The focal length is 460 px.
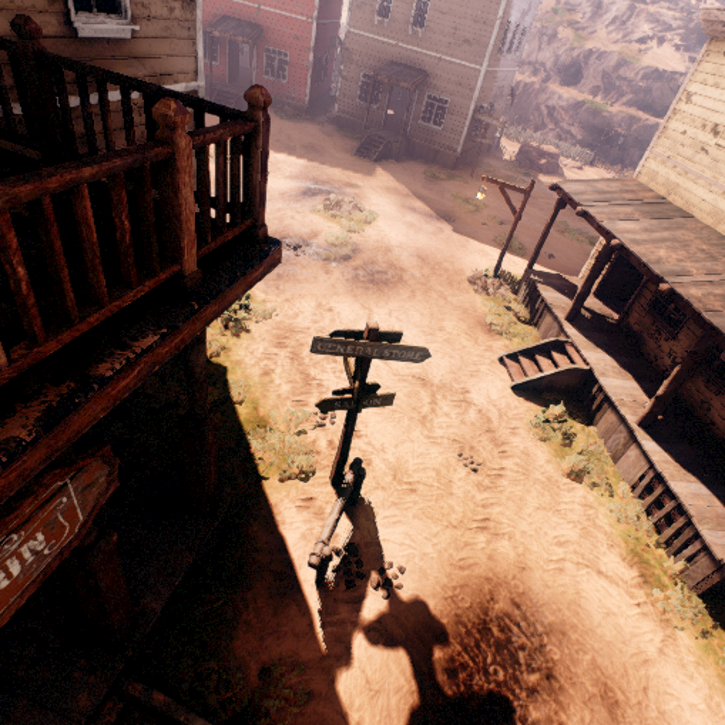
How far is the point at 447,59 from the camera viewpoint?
2368 centimetres

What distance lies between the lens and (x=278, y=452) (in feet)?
27.3

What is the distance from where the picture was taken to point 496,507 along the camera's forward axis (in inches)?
327

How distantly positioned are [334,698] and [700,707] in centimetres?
523

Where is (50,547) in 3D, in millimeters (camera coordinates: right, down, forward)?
(-1669, 996, 2467)

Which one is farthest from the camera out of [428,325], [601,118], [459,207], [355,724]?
[601,118]

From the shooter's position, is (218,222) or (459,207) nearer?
(218,222)

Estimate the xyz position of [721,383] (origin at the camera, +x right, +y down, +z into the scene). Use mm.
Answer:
(7705, 467, 9530)

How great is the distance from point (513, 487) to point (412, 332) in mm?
5136

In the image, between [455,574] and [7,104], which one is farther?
[455,574]

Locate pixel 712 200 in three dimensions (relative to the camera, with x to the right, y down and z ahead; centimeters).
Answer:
(811, -374, 1041)

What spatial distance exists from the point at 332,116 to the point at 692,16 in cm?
4036

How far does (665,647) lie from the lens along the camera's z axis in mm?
6787

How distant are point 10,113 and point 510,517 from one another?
8616 mm

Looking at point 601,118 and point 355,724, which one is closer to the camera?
point 355,724

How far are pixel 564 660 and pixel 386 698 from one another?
2.73 m

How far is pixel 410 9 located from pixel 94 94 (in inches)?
928

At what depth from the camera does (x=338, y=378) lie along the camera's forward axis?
1032 cm

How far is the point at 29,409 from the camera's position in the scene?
2.15 m

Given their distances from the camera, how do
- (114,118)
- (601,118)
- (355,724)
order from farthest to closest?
(601,118), (114,118), (355,724)

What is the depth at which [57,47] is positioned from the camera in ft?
16.8

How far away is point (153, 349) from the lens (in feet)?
9.09

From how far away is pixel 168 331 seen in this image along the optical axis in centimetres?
281
